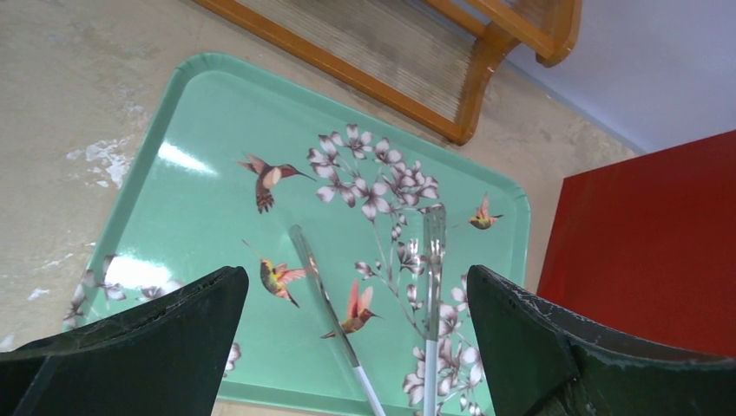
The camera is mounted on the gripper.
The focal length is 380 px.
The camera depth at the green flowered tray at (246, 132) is 38 cm.
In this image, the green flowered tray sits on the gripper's left.
